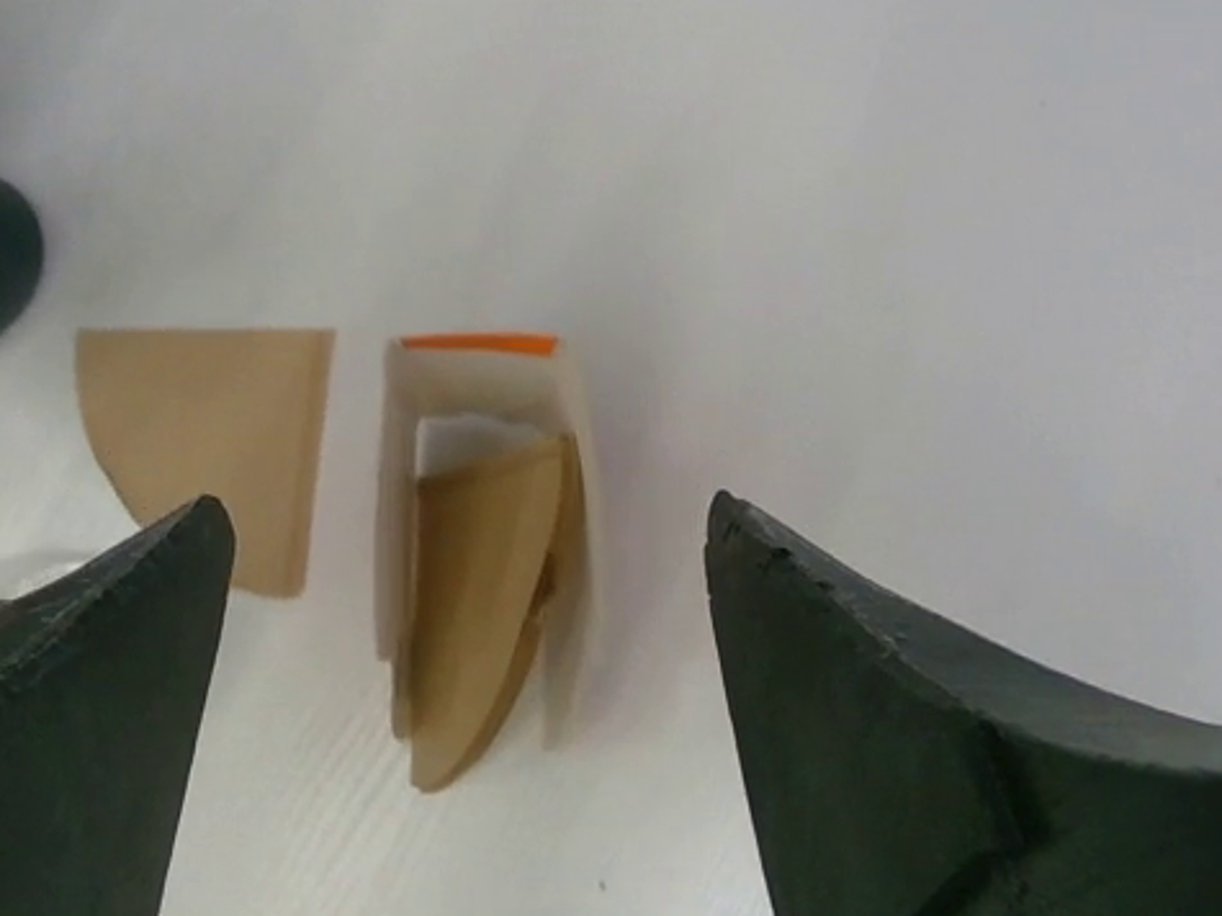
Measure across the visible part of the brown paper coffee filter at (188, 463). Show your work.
True size ≈ 9.7 cm
Edge pixels: (99, 463), (317, 463)
Size in pixels = 317 - 99 = 218 px
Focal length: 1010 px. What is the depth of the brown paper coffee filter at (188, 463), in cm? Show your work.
Depth = focal length × true size / size in pixels = 1010 × 9.7 / 218 = 44.9 cm
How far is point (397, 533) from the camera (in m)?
0.41
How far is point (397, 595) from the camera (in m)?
0.40
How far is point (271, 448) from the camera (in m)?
0.43
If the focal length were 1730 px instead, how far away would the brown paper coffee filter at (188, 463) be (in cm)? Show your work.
Depth = focal length × true size / size in pixels = 1730 × 9.7 / 218 = 77.0 cm
